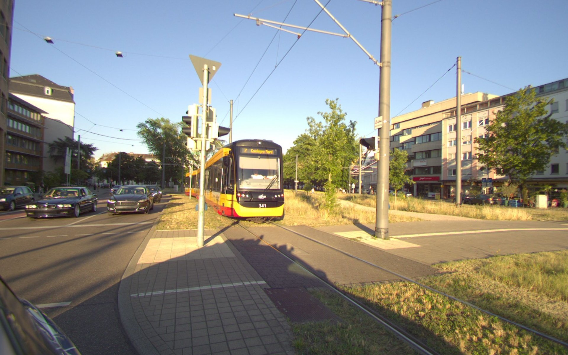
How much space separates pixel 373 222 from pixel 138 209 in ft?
36.3

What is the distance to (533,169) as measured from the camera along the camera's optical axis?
36775mm

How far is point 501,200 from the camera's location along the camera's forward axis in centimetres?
3805

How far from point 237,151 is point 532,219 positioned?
15177 mm

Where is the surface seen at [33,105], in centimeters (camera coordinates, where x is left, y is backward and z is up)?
(5509, -6609, 1547)

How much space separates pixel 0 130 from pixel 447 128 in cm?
7078

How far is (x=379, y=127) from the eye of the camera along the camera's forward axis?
886 cm

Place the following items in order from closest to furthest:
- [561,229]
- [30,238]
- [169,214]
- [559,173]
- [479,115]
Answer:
[30,238] → [561,229] → [169,214] → [559,173] → [479,115]

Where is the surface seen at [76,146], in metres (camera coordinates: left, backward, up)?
(44.83, -65.19, 6.37)

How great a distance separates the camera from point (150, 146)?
7993 centimetres

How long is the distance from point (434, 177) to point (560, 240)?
68.9 metres

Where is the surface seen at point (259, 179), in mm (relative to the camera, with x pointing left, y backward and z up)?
(842, -12650, -110)

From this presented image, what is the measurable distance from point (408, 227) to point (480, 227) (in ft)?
8.29

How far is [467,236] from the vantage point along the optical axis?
889 centimetres

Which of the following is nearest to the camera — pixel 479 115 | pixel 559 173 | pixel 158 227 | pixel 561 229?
pixel 158 227

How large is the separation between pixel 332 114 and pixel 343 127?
1.58m

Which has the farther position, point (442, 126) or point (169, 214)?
point (442, 126)

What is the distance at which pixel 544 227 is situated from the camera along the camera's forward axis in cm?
1149

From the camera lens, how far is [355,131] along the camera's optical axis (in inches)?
546

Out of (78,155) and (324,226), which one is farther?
(78,155)

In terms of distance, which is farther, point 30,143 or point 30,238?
point 30,143

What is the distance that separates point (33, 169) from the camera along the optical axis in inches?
2408

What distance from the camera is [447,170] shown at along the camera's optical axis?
6065 cm
